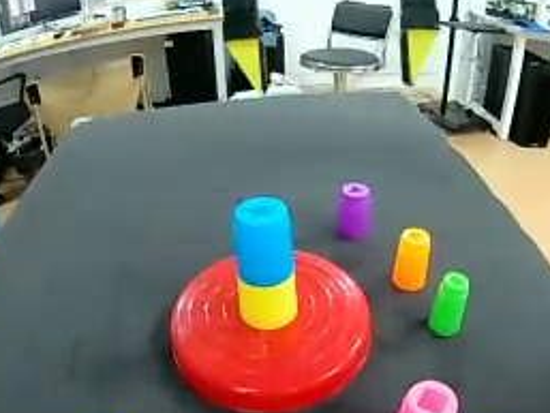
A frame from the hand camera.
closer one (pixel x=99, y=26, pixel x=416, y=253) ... pixel x=416, y=253
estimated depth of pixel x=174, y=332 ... 36 centimeters
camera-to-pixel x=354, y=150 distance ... 69 centimeters
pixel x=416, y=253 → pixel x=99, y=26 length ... 284 centimeters
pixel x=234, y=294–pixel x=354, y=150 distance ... 37 centimeters
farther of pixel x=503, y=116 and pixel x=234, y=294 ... pixel x=503, y=116
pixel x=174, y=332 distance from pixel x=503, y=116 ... 290 centimeters
